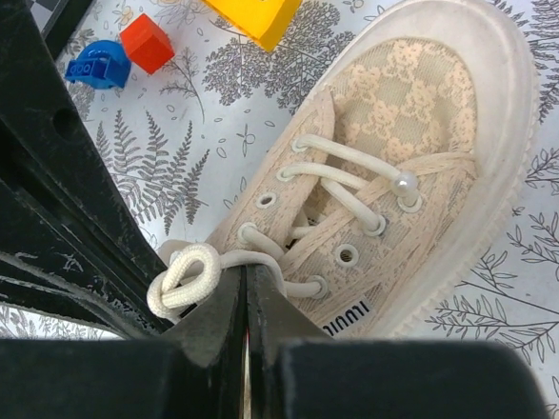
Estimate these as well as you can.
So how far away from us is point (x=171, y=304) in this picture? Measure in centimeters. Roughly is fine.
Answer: 12 cm
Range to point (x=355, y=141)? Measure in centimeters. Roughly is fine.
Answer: 19 cm
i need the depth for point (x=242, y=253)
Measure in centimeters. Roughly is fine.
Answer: 14 cm
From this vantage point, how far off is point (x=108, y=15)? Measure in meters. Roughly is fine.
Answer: 0.34 m
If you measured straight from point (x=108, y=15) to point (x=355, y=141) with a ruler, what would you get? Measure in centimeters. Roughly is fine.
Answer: 27 cm
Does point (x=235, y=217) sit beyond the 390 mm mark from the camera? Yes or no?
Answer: No
